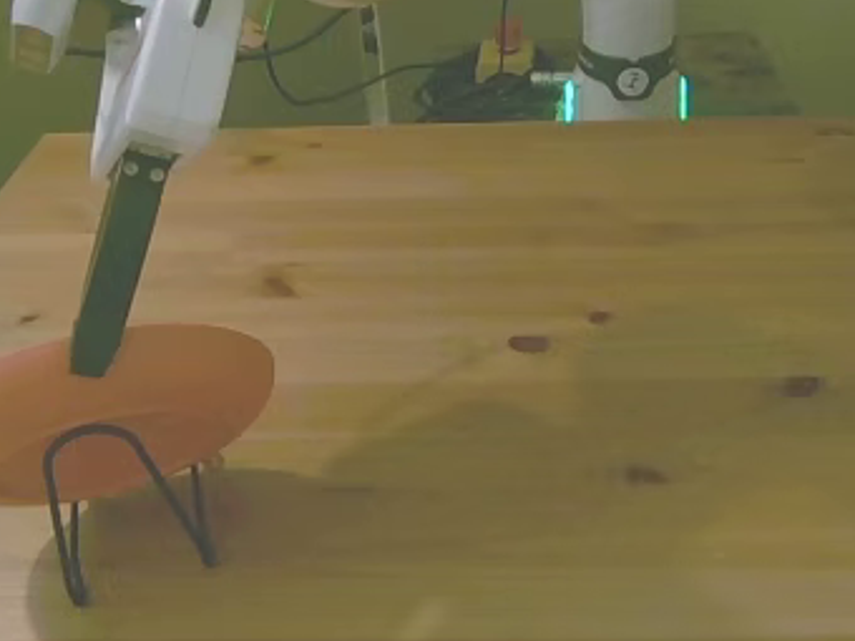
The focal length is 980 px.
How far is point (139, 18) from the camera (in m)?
0.46
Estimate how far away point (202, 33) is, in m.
0.40
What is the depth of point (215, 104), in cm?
39.2
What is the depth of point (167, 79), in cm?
38.5
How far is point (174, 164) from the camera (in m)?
0.47
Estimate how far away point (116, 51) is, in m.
0.52
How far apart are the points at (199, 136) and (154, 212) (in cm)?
7.9
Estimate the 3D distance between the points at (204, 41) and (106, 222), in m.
0.11
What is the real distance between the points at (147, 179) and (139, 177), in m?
0.003
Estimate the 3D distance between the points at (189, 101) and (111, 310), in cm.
12.3
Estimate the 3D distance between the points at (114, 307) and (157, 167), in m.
0.07
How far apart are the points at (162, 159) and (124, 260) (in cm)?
4.9
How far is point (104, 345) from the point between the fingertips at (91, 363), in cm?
1.3
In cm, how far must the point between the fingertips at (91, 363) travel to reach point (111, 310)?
2.8
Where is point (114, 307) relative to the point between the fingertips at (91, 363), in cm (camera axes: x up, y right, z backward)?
2.6, 1.2, 0.5
